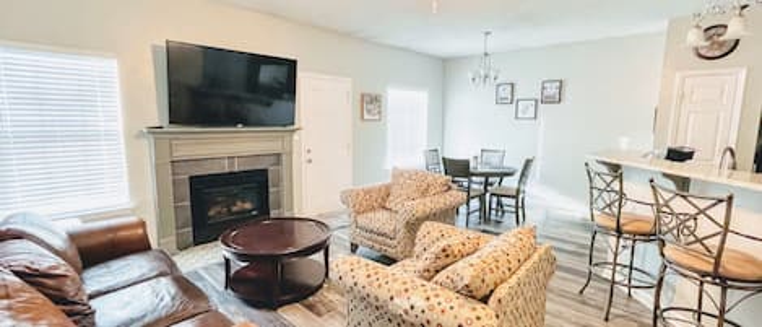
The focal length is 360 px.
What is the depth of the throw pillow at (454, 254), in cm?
184.1
